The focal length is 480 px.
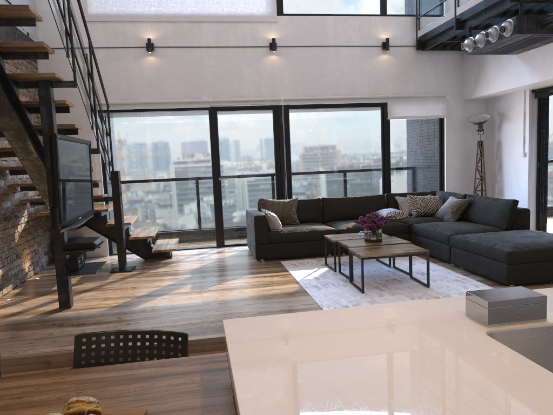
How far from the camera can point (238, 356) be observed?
1.31m

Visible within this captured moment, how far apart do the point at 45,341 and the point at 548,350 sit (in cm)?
329

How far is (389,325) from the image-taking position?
1.50 m

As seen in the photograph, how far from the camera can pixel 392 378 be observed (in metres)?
1.14

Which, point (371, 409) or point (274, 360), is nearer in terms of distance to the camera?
point (371, 409)

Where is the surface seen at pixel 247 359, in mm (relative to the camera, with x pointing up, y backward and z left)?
(-389, -1289, 79)

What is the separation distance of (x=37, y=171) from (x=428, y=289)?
390 centimetres

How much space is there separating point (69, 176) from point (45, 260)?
2.72 m

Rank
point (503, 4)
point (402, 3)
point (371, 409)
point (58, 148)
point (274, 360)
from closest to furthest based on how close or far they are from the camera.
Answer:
point (371, 409) → point (274, 360) → point (58, 148) → point (503, 4) → point (402, 3)

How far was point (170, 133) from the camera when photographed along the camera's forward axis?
6840 millimetres

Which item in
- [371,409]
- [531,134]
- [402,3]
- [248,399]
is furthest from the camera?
[402,3]

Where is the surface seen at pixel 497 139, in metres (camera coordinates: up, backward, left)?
(1.15, -7.31, -3.38)

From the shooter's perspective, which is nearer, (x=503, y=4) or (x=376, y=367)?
(x=376, y=367)

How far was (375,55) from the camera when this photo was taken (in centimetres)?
716

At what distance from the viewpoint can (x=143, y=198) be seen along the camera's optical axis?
270 inches

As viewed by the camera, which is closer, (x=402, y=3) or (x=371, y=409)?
(x=371, y=409)

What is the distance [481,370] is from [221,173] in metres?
6.10

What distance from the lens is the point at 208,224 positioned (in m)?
7.06

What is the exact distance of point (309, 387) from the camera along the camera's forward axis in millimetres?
1116

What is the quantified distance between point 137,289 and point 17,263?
4.94ft

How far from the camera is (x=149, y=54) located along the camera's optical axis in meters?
6.62

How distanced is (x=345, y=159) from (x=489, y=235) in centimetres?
283

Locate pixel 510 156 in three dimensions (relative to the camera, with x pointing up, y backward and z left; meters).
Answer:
(0.85, -7.05, -3.44)
